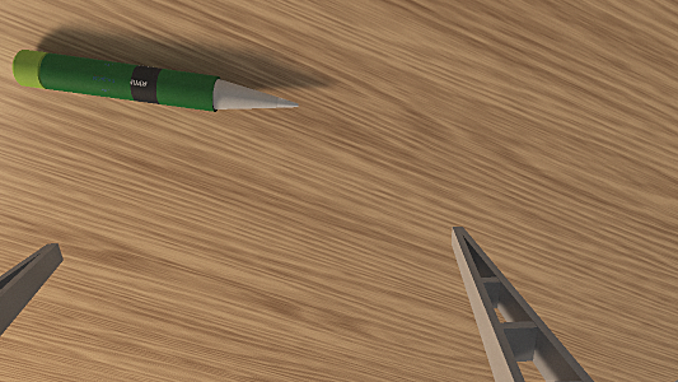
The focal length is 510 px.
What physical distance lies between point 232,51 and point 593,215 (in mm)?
198

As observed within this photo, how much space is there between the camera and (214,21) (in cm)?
21.1

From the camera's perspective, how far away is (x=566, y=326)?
323mm

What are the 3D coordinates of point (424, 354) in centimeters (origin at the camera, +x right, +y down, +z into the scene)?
(6.0, 11.4, 35.4)

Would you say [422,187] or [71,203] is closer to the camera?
[422,187]

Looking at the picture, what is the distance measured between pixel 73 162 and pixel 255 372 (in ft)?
0.670

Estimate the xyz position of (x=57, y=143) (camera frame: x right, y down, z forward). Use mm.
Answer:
(-139, -24, 259)

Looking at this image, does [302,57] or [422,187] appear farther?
[422,187]

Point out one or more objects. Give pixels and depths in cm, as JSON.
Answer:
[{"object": "marker", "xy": [136, 83], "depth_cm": 21.6}]

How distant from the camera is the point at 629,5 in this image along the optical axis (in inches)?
7.57

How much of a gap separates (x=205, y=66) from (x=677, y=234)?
0.256m

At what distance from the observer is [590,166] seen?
0.794 ft

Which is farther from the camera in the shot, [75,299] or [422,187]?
[75,299]

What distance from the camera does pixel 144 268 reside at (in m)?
0.316

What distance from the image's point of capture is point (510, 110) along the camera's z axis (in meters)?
0.226

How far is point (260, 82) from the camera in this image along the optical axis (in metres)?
0.227

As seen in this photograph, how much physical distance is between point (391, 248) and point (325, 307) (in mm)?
69

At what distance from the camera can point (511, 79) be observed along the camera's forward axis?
216 mm
